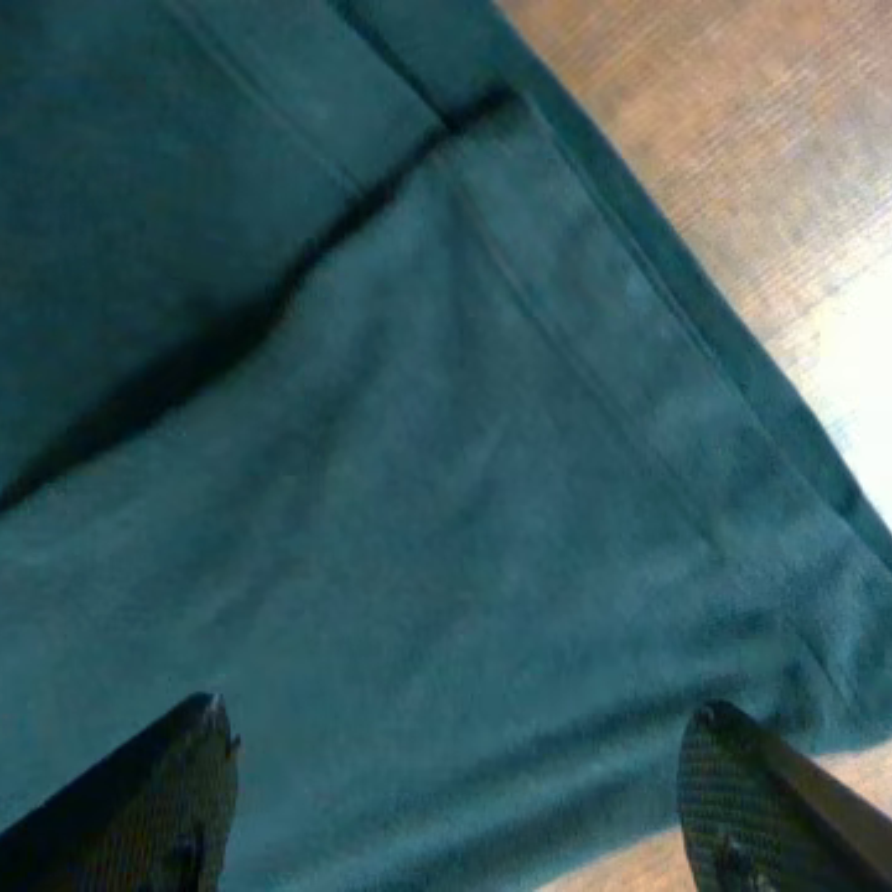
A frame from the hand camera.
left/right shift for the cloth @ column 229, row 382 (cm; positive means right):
-5.5
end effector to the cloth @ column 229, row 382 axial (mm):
108
